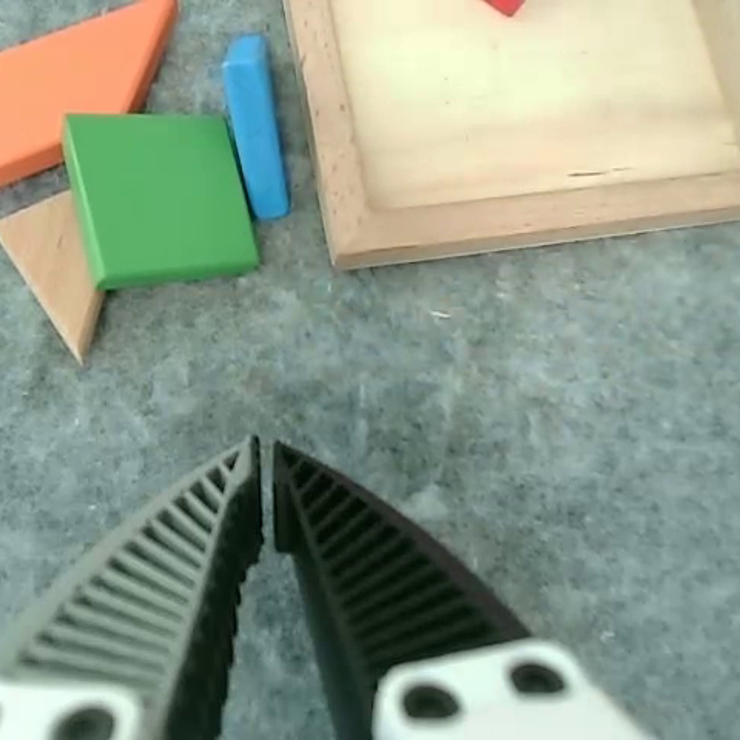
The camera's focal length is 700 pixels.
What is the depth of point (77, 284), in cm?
15.2
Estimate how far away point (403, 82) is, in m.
0.171
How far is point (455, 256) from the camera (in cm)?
16.4
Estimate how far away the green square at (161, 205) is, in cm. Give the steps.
Real span: about 3.7 cm
Edge pixels: (149, 115), (171, 279)
Span in pixels = sqrt((171 - 149)^2 + (279 - 115)^2) = 165 px
Depth = focal length * real span / span in pixels = 700 * 3.7 / 165 = 15.7 cm
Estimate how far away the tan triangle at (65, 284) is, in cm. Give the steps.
Real span: about 3.2 cm
Edge pixels: (30, 207), (90, 339)
Span in pixels = sqrt((90 - 30)^2 + (339 - 207)^2) = 145 px
Depth = focal length * real span / span in pixels = 700 * 3.2 / 145 = 15.4 cm
